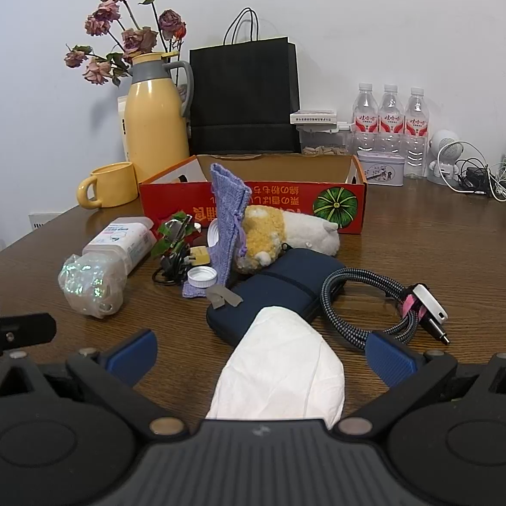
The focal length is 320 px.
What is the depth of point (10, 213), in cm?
124.3
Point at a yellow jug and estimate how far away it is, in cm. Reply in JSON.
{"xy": [154, 109], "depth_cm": 58.9}
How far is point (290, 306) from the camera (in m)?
0.25
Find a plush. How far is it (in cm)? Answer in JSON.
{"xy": [267, 226], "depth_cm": 32.2}
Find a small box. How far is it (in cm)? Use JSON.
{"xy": [380, 168], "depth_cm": 63.7}
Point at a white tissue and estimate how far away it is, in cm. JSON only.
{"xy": [281, 372], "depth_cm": 19.6}
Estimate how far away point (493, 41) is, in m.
0.51
